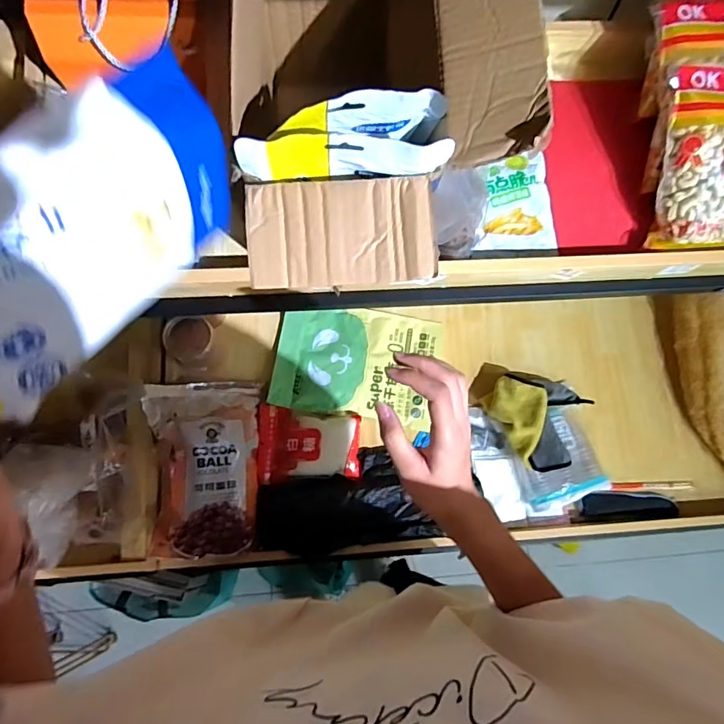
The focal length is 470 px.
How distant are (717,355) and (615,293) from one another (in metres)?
0.438

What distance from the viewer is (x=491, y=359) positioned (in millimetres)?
972

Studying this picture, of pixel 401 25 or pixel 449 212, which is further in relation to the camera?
pixel 401 25

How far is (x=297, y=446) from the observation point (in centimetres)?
87.1

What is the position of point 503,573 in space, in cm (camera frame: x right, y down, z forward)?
(11.9, 17.9, 38.9)

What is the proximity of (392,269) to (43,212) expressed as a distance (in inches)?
9.15

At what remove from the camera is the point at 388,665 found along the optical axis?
32.3 centimetres

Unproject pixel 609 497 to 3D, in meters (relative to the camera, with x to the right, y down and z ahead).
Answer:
(0.471, 0.259, 0.876)

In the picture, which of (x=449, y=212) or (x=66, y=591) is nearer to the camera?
(x=449, y=212)

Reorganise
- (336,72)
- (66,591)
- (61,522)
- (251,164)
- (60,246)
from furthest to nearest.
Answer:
(66,591) → (61,522) → (336,72) → (251,164) → (60,246)

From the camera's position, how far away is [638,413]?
0.946 metres

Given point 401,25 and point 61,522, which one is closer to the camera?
point 401,25

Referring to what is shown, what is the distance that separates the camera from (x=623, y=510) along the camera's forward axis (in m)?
0.886

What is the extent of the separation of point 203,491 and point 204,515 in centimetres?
4.0

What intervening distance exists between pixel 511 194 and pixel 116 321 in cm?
49.5

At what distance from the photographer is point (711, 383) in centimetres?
89.4

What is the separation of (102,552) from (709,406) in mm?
1149

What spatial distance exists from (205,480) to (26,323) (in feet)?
2.024

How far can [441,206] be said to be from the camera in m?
0.474

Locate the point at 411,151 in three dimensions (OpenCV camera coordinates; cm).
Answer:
(3.6, -15.5, 34.6)

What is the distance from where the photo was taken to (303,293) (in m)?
0.579

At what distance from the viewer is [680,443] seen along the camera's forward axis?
94.1 centimetres

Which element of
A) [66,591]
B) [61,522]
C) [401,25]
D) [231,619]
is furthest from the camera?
[66,591]
